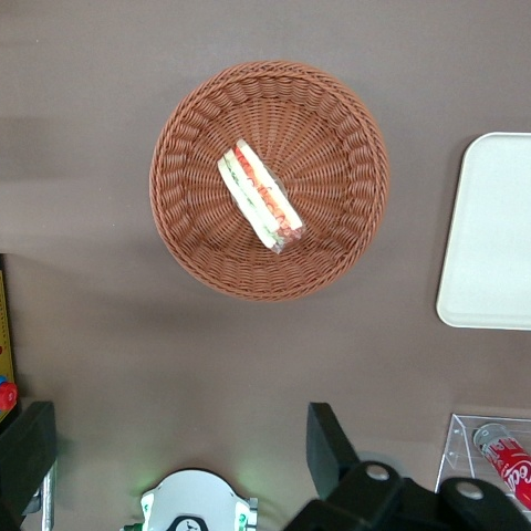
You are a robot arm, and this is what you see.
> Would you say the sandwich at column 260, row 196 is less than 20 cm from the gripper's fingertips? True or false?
false
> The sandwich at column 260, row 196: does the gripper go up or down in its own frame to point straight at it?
up
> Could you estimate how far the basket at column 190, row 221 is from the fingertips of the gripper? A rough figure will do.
about 45 cm
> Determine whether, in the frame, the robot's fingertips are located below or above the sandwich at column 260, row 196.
below
